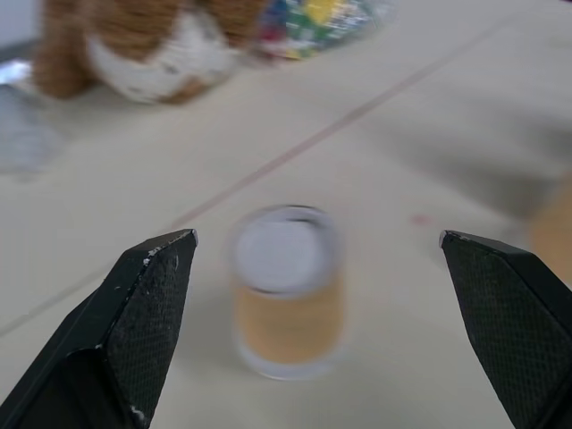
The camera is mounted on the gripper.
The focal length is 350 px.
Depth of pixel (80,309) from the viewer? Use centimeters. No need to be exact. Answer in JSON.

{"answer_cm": 6}

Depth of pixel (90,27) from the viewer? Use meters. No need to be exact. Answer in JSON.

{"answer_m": 0.31}

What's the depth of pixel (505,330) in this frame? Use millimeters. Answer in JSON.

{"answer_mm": 72}

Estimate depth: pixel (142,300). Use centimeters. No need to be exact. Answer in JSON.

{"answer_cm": 7}

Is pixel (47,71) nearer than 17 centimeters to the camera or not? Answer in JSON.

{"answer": false}

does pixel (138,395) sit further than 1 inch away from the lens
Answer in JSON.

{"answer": true}

